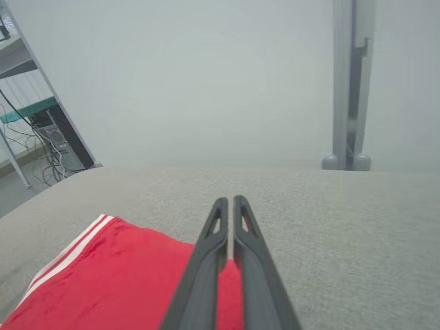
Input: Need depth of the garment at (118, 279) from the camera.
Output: It's roughly 0.200 m from the lens.
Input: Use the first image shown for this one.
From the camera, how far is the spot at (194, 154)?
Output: That's 0.781 m.
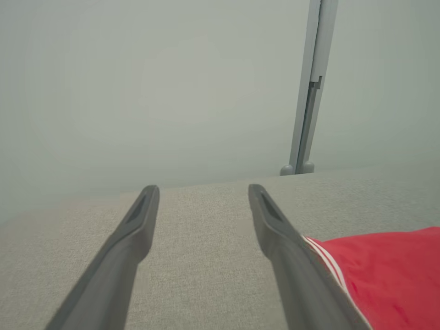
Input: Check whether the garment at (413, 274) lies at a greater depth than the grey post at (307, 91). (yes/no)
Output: no
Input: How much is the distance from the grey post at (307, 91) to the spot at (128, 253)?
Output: ~0.700 m
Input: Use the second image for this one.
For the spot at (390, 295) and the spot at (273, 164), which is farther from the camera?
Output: My answer is the spot at (273, 164).
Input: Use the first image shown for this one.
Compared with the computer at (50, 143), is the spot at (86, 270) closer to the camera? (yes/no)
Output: yes
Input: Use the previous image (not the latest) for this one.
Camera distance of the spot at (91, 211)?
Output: About 0.382 m.
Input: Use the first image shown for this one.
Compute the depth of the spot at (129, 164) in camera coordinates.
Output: It's about 0.940 m away.
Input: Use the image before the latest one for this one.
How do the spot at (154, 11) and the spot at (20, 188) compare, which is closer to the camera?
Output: Pretty sure it's the spot at (154, 11).
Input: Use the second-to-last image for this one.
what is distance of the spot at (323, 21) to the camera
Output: I'd estimate 0.468 m.
